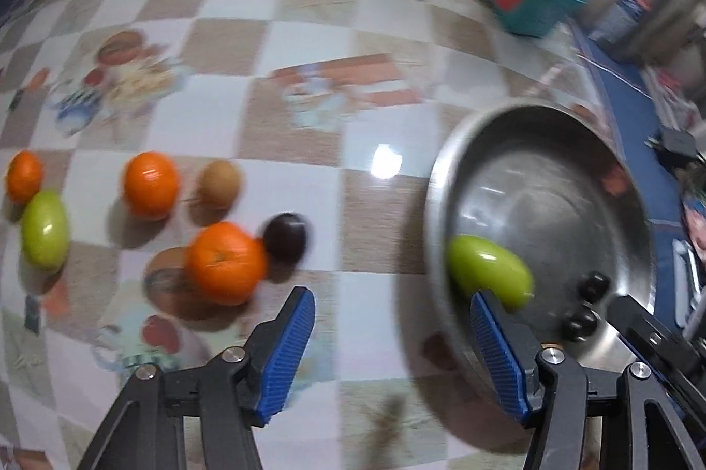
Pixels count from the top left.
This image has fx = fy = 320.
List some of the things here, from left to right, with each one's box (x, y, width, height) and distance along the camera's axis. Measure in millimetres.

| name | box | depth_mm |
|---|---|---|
| orange fruit | [123, 151, 57, 70] | 126 |
| orange fruit | [185, 222, 83, 84] | 127 |
| small brown fruit | [197, 160, 44, 50] | 147 |
| dark purple fruit | [262, 213, 45, 52] | 152 |
| metal bowl | [424, 100, 231, 293] | 232 |
| green oval fruit | [447, 235, 87, 74] | 166 |
| dark purple fruit | [561, 305, 38, 36] | 187 |
| dark purple fruit | [578, 271, 33, 34] | 202 |

